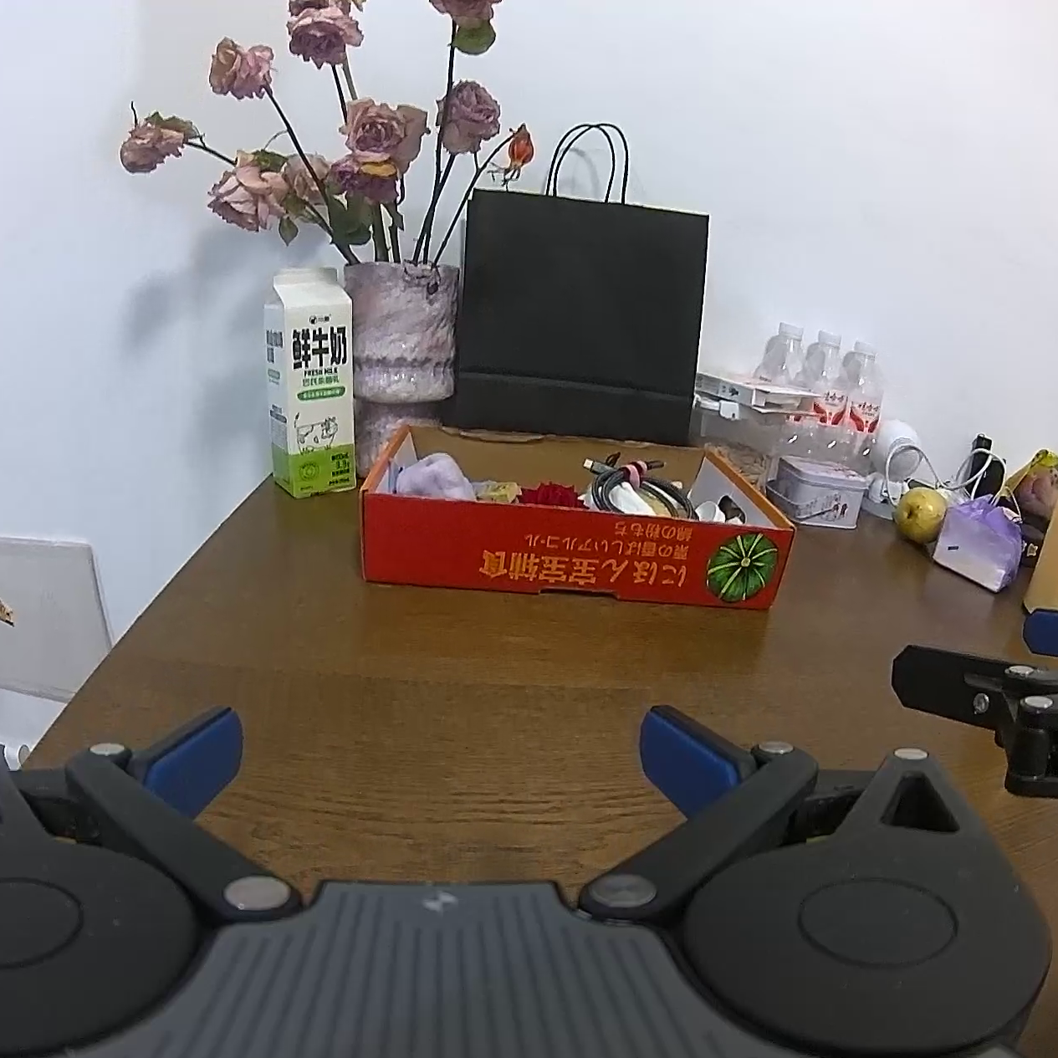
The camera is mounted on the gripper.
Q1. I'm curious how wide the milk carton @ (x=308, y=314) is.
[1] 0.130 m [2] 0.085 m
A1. 2

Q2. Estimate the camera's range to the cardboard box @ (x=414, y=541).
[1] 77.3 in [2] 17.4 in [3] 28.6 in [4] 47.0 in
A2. 2

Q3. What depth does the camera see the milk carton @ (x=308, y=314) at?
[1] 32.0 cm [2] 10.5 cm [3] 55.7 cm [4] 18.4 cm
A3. 3

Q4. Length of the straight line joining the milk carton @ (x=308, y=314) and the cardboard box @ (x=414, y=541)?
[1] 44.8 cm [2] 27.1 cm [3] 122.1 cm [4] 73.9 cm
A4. 2

